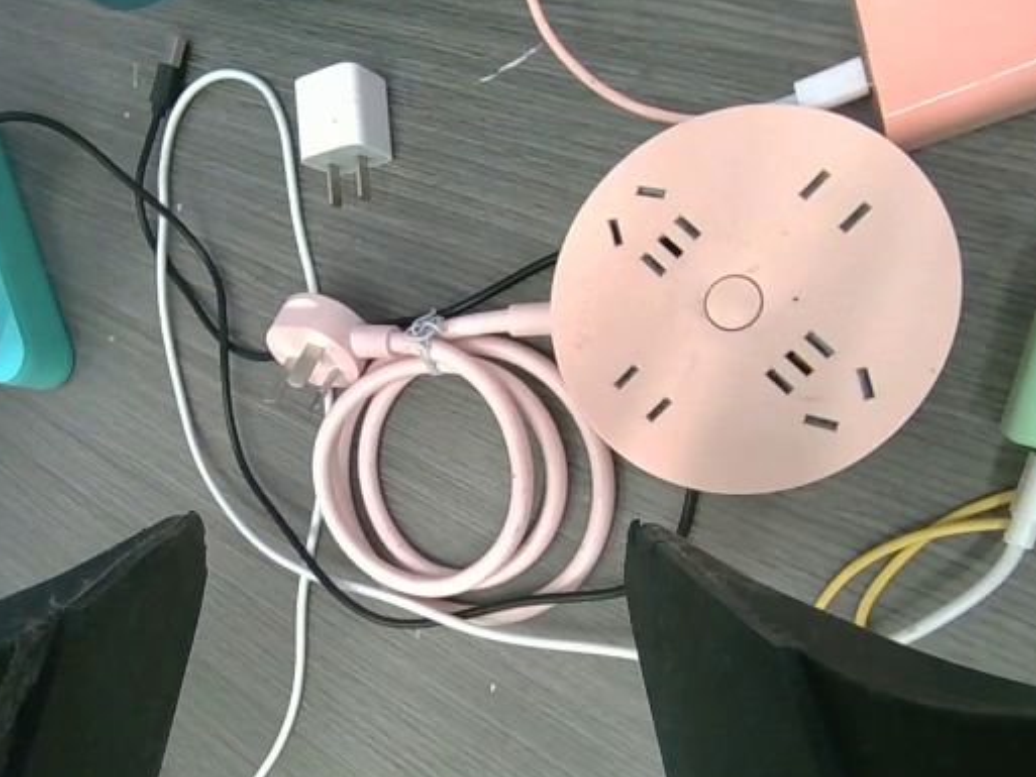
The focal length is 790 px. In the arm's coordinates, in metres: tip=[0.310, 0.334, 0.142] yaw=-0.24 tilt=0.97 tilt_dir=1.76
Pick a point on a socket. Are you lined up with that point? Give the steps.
Socket: at (758, 289)
Going straight down, the gripper lands at: (606, 496)
Offset right in the image ≈ 0.048 m
Offset up in the image ≈ 0.057 m
Image right, in the arm's axes = (cos(yaw), sin(yaw)) = (cos(-0.24), sin(-0.24)) = (0.971, -0.238)
Image up, in the arm's axes = (-sin(yaw), cos(yaw)) = (0.238, 0.971)
Move = offset right · image right + offset up · image up = 0.048 · (0.971, -0.238) + 0.057 · (0.238, 0.971) = (0.060, 0.044) m
New position = tip + move = (0.310, 0.334) + (0.060, 0.044) = (0.370, 0.378) m
Length of the move = √(0.060² + 0.044²) = 0.074 m
Lined up (within 0.02 m)? 0.074 ≥ 0.02, so no
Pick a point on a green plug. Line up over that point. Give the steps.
Green plug: at (1032, 414)
Going straight down, the gripper lands at: (606, 496)
Offset right in the image ≈ 0.106 m
Offset up in the image ≈ 0.025 m
Image right, in the arm's axes = (cos(yaw), sin(yaw)) = (cos(-0.24), sin(-0.24)) = (0.971, -0.238)
Image up, in the arm's axes = (-sin(yaw), cos(yaw)) = (0.238, 0.971)
Move = offset right · image right + offset up · image up = 0.106 · (0.971, -0.238) + 0.025 · (0.238, 0.971) = (0.109, -0.001) m
New position = tip + move = (0.310, 0.334) + (0.109, -0.001) = (0.419, 0.333) m
Length of the move = √(0.109² + (-0.001)²) = 0.109 m
Lined up already (within 0.02 m)? 0.109 ≥ 0.02, so no
